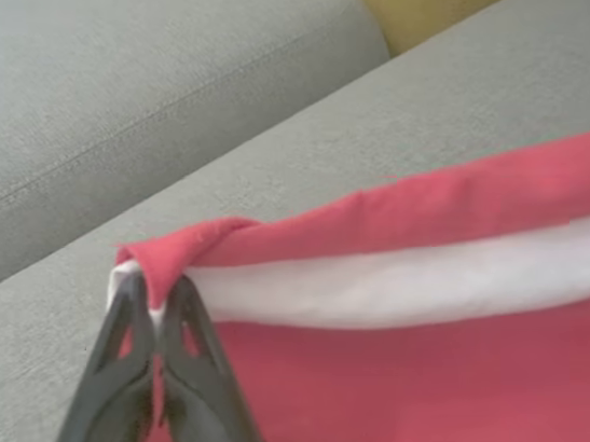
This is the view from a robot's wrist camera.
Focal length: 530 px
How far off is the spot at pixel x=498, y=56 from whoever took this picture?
36.3 centimeters.
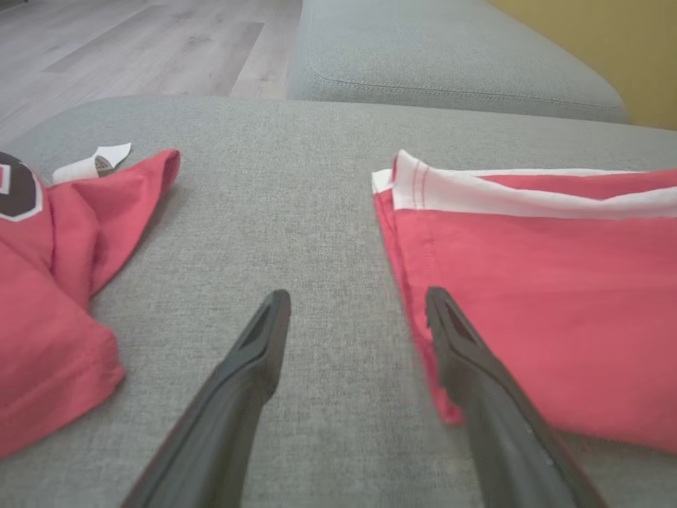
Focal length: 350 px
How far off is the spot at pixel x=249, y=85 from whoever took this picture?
133.6 centimeters.
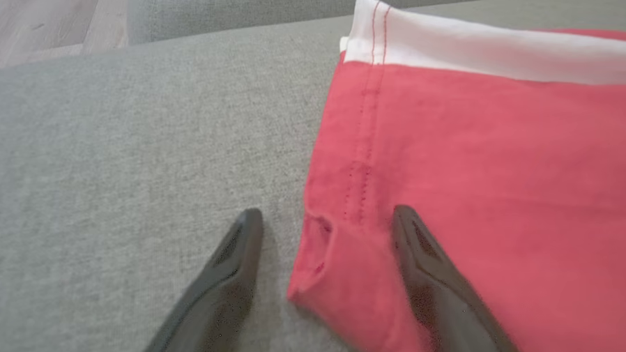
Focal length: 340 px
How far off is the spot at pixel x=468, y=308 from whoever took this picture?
6.7 centimeters.
